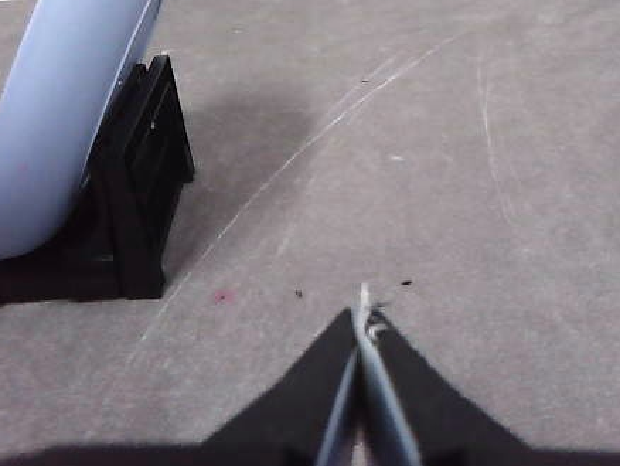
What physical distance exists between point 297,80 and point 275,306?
26.0 cm

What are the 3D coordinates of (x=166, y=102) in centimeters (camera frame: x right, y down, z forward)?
(-7.8, -7.1, 35.1)

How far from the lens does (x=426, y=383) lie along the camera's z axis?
0.10m

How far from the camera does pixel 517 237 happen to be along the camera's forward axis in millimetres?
330

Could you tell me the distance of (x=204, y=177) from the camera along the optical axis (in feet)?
1.32

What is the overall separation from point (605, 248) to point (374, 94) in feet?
0.74

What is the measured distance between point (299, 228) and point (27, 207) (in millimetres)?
143

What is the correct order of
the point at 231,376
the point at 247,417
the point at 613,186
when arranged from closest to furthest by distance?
1. the point at 247,417
2. the point at 231,376
3. the point at 613,186

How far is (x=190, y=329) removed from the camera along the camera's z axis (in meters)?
0.30

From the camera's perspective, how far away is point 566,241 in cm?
32.5

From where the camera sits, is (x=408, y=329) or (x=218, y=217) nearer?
(x=408, y=329)

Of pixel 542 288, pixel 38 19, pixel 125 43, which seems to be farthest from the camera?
pixel 542 288

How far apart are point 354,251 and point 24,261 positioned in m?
0.15

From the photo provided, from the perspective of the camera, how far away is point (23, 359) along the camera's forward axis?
0.960 feet

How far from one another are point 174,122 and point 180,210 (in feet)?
0.17

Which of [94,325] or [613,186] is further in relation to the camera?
[613,186]

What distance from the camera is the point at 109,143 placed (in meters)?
0.27

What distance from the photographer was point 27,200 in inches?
9.83

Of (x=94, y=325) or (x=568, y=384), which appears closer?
(x=568, y=384)

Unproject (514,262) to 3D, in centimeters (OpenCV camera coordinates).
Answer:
(10.3, 1.5, 31.5)

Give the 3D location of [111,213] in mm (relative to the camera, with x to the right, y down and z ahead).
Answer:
(-87, -9, 289)

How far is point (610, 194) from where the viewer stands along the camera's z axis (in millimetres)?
354

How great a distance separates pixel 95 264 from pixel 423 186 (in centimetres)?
18.5
